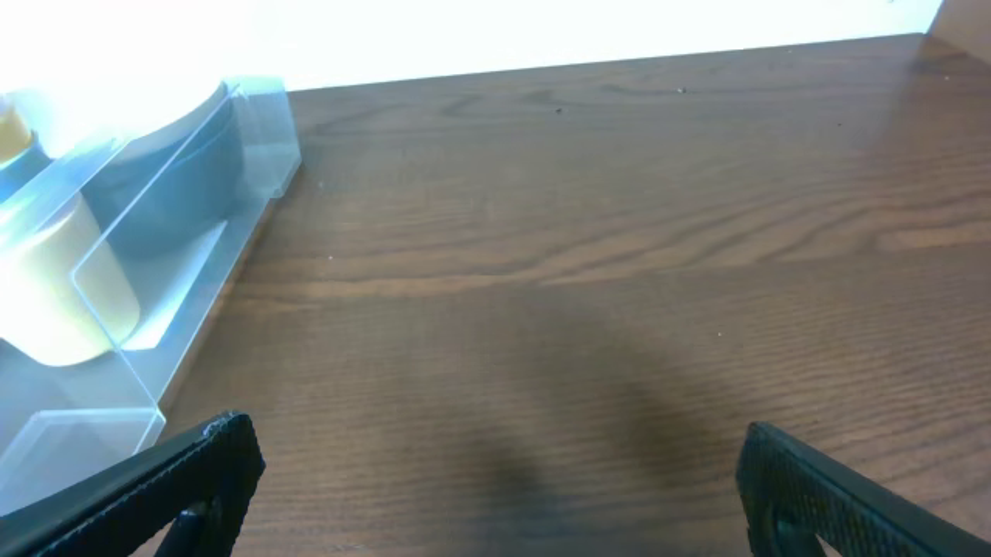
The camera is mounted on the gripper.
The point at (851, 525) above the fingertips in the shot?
no
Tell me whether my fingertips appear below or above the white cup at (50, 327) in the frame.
below
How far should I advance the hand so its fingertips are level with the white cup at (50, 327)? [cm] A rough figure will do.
15
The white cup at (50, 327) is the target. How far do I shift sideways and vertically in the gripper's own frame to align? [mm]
left: 231 and down: 61
